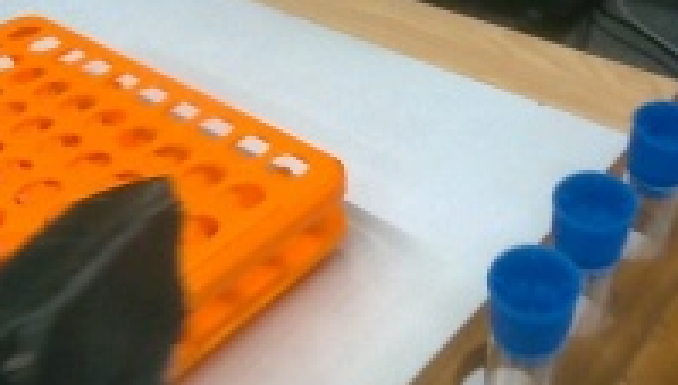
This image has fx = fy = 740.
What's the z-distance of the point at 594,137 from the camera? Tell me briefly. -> The point at 594,137 appears at a camera distance of 36 cm.
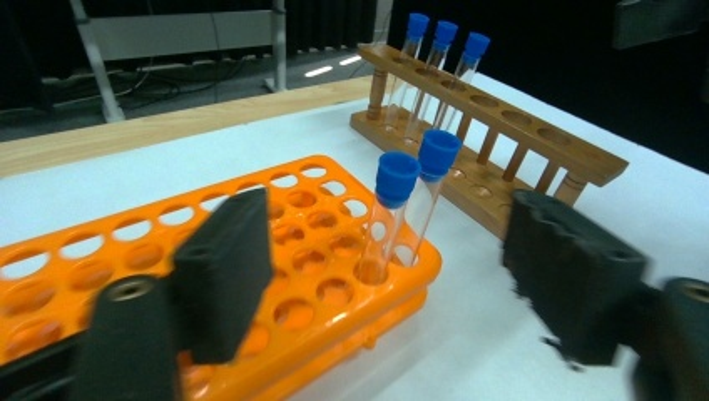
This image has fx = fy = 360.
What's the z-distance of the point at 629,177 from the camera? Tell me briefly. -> The point at 629,177 appears at a camera distance of 38 cm.
